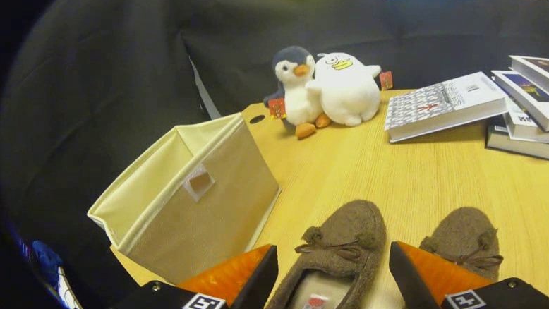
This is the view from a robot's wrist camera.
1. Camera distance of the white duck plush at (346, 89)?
Looking through the camera, the white duck plush at (346, 89) is about 47.0 centimeters away.
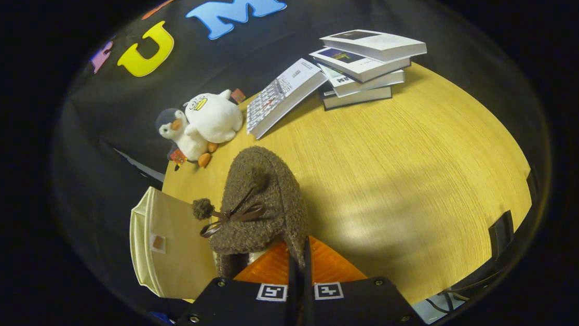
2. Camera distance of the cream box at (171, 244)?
Looking through the camera, the cream box at (171, 244) is about 22.3 centimeters away.
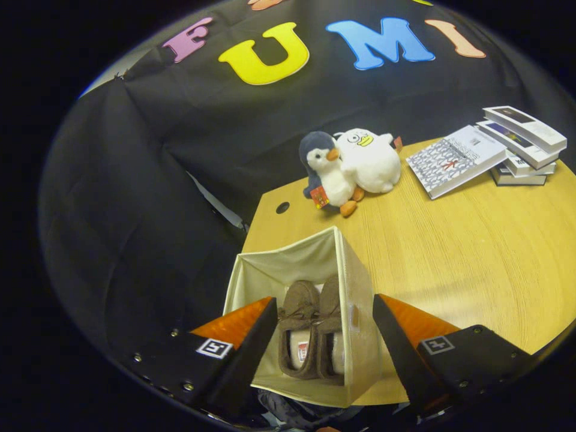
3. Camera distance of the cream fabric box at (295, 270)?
Looking through the camera, the cream fabric box at (295, 270) is about 33.8 centimeters away.
